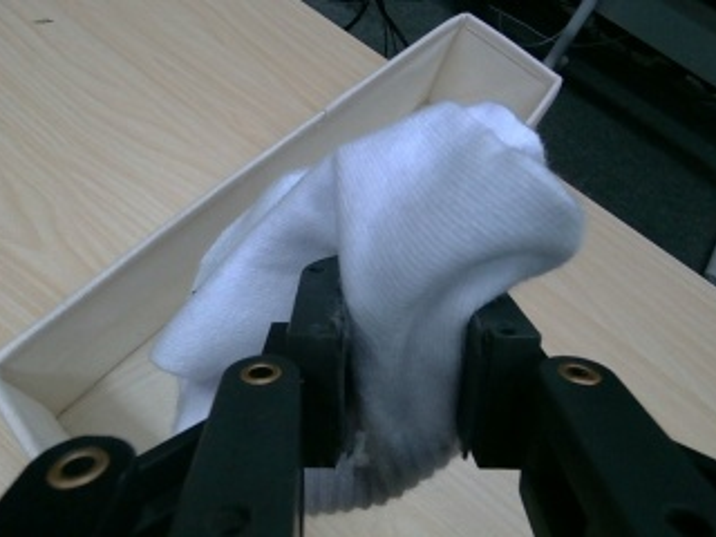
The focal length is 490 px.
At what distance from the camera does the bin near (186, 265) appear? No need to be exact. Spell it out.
Two hundred seventy-four millimetres.
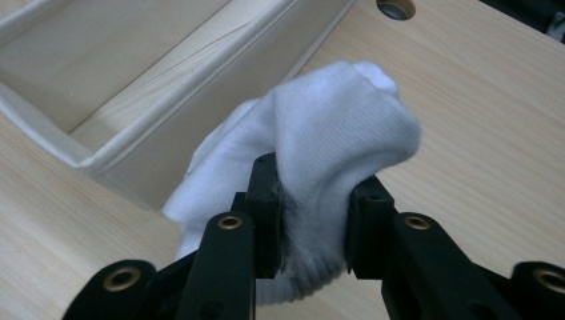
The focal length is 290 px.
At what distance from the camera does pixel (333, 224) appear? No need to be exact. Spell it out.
Ninety millimetres.
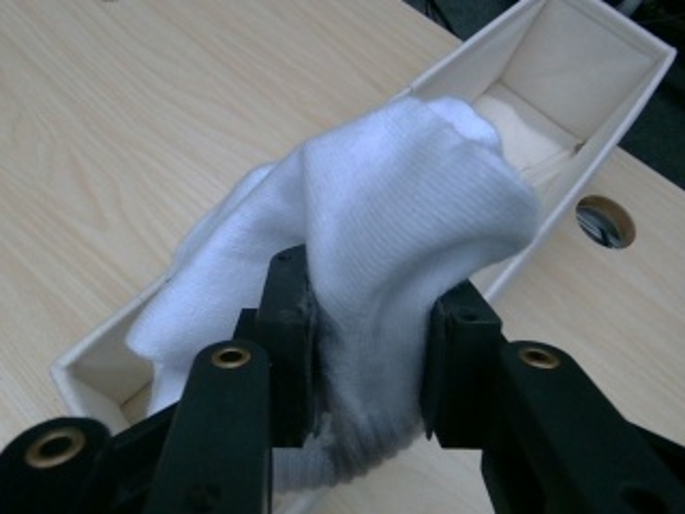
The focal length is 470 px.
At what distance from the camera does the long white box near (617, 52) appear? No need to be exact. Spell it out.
Three hundred thirty-four millimetres.
